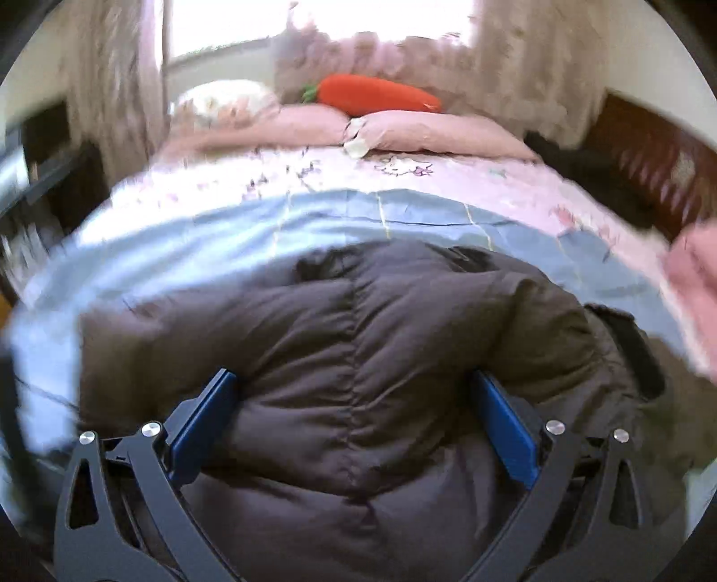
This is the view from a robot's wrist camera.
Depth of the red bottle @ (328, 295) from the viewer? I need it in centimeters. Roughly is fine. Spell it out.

Can't see any red bottle

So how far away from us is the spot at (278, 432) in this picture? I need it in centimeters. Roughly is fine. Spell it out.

Ten centimetres

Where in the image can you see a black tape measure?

No black tape measure in this image

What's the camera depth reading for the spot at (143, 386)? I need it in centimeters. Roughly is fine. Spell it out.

Eleven centimetres

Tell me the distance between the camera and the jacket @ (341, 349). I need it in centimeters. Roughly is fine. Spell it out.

Eleven centimetres

